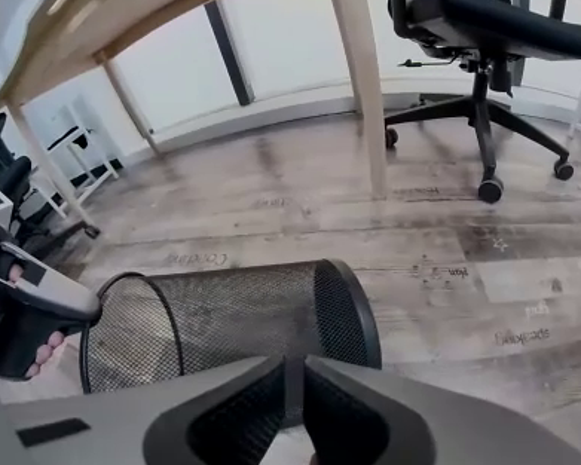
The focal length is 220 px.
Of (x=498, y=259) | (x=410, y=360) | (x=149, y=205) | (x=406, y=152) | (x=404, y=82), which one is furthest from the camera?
(x=404, y=82)

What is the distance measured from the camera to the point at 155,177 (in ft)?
3.506

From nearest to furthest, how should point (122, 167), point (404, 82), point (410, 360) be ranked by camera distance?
point (410, 360)
point (404, 82)
point (122, 167)

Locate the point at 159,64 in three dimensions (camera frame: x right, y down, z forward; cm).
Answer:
(-84.8, -111.4, 117.8)

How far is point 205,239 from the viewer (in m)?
0.602

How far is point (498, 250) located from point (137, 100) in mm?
2103

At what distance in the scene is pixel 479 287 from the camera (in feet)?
1.081

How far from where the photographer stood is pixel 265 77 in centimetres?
123.0

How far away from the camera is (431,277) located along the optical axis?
37.2 cm

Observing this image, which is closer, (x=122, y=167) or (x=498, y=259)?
(x=498, y=259)

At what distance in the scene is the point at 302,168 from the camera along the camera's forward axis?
2.419 feet

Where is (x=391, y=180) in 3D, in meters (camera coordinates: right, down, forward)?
(0.280, -0.148, 0.590)

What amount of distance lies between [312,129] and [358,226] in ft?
2.068

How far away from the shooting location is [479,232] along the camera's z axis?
0.406m

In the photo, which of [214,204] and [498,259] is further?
[214,204]

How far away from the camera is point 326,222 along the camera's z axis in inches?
21.13

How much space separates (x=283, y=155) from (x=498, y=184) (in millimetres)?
693

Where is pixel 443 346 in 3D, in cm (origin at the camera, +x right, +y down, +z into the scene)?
(24.1, 17.6, 28.5)

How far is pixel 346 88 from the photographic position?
1.091 meters

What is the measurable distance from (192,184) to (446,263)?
892 millimetres

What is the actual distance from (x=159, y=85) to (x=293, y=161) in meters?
1.281

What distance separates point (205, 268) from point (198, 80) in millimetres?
1353

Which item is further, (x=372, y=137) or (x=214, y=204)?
(x=214, y=204)
